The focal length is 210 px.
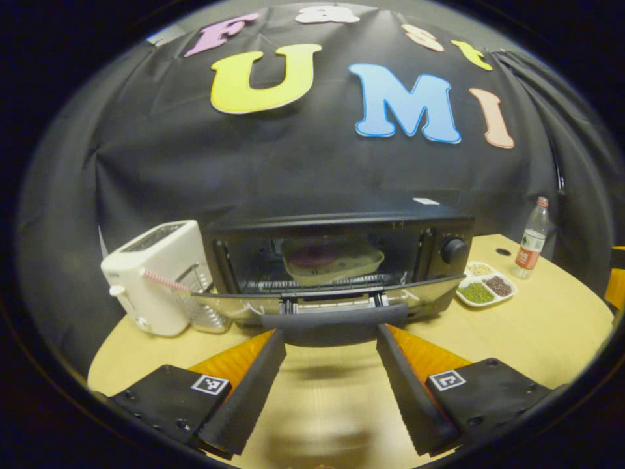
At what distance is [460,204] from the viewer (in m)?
0.564

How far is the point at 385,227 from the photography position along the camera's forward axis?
0.697 ft

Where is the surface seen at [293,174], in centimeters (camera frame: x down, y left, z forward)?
(-18.5, 5.3, 54.0)

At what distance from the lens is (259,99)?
0.460 meters

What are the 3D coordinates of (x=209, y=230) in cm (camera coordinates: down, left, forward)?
(-0.5, 12.2, 22.5)

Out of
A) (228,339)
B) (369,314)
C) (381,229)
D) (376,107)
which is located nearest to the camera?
(369,314)

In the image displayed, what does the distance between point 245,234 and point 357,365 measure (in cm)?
22.7

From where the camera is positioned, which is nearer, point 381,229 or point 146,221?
point 381,229

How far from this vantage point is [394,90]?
18.41 inches

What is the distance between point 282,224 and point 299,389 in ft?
0.721

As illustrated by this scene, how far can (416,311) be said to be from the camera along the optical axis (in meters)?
0.249

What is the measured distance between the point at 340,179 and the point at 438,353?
1.723ft

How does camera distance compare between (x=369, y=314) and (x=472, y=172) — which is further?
(x=472, y=172)

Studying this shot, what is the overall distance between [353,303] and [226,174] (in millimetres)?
528

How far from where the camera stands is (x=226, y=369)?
0.268 ft

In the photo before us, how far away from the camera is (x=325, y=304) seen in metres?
0.162

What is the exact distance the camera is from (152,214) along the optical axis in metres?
0.550

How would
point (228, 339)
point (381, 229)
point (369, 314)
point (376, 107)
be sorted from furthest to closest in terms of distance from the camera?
point (376, 107)
point (228, 339)
point (381, 229)
point (369, 314)

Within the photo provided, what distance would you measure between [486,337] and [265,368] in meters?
0.315

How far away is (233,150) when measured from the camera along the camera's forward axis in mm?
511

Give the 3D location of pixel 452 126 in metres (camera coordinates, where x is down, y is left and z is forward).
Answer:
(-0.419, -0.463, 0.492)

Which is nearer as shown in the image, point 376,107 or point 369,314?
point 369,314

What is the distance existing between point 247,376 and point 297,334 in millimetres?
72
